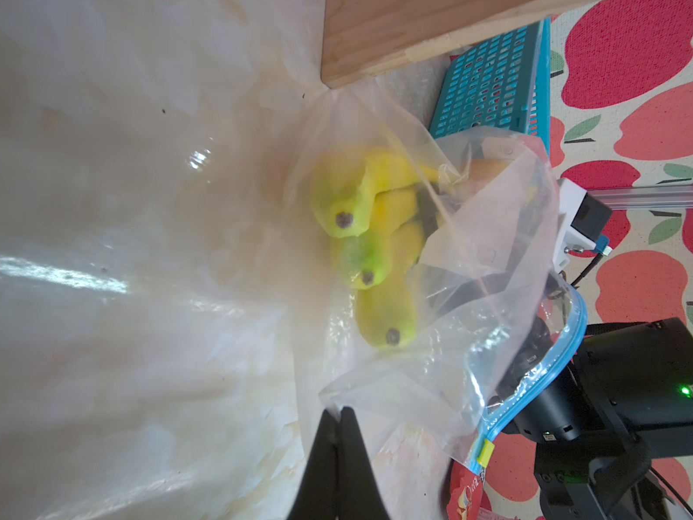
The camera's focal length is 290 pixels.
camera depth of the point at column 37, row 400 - 0.093 m
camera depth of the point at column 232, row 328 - 0.151 m
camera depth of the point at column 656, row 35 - 0.367 m
